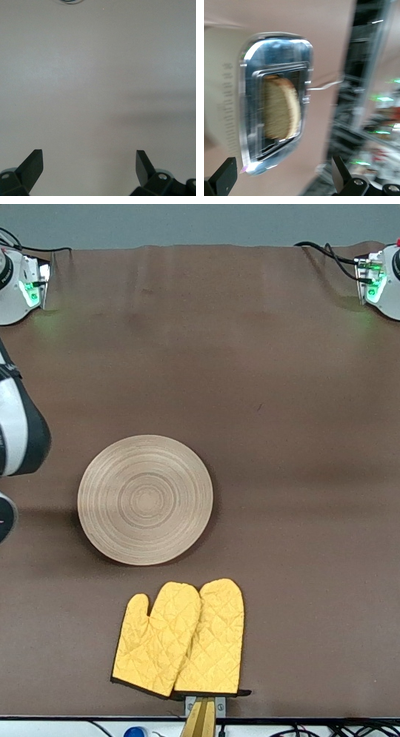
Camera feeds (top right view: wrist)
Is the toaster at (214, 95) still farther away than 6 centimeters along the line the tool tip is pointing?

Yes

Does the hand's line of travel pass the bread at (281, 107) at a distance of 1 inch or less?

No

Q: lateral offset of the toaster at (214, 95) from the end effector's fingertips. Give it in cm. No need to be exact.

12 centimeters left

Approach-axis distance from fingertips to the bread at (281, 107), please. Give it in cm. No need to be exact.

Around 8 centimeters

